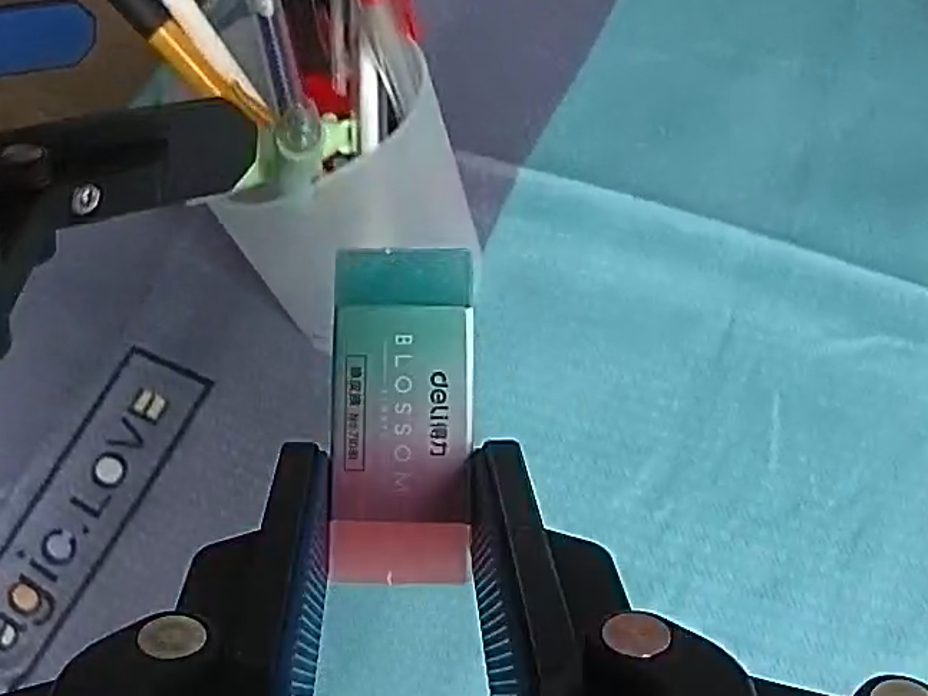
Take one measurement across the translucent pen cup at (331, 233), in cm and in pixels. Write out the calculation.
Physical size: about 6.3 cm
Endpoints: (265, 282), (450, 147)
Size in the image = sqrt((450 - 265)^2 + (282 - 147)^2) = 229 px
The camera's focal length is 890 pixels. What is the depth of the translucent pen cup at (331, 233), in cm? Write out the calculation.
Depth = focal length * physical size / size in the image = 890 * 6.3 / 229 = 24.5 cm
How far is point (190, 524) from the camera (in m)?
0.271
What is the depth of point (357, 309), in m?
0.127
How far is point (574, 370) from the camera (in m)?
0.269
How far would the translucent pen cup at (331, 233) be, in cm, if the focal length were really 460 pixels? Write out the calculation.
Depth = focal length * physical size / size in the image = 460 * 6.3 / 229 = 12.7 cm
